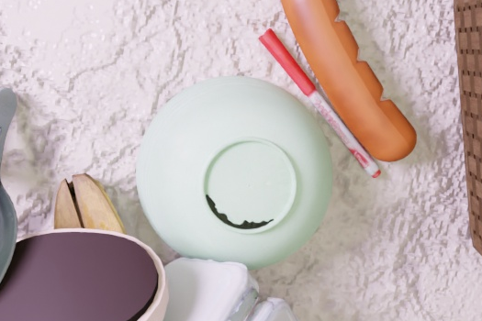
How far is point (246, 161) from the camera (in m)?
0.570
